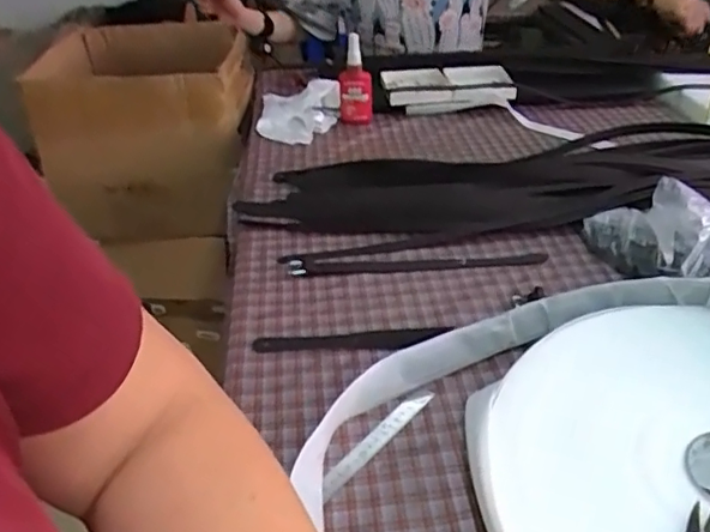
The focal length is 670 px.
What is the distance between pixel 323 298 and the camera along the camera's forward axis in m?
0.803

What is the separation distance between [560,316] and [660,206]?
24.5cm

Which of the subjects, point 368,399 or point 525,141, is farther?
point 525,141

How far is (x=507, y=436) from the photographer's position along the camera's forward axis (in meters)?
0.558

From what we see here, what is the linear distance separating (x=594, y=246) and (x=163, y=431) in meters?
0.701

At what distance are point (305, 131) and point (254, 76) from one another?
31.8 centimetres

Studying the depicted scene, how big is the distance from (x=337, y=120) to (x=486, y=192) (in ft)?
1.356

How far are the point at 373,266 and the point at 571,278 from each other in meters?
0.248

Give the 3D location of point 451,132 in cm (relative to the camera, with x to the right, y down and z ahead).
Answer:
(17.5, -24.2, 120.4)

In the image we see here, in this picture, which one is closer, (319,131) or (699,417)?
(699,417)

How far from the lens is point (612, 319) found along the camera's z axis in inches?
26.32

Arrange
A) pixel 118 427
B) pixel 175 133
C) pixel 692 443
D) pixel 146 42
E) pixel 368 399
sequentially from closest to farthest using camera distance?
1. pixel 118 427
2. pixel 692 443
3. pixel 368 399
4. pixel 175 133
5. pixel 146 42

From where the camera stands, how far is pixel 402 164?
40.51 inches

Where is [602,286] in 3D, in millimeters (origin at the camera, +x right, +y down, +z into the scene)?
(261, 22, 692)

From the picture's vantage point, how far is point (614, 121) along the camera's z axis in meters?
1.257

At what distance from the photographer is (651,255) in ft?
2.658

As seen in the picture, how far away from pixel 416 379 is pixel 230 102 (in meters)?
0.764

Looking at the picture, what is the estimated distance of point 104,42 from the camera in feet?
5.049

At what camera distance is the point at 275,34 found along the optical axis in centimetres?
172.6

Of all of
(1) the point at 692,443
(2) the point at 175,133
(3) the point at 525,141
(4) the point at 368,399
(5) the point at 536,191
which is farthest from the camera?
(2) the point at 175,133

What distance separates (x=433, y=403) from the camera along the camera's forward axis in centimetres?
64.8

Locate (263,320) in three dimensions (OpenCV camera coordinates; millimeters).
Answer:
(-103, 62, 766)
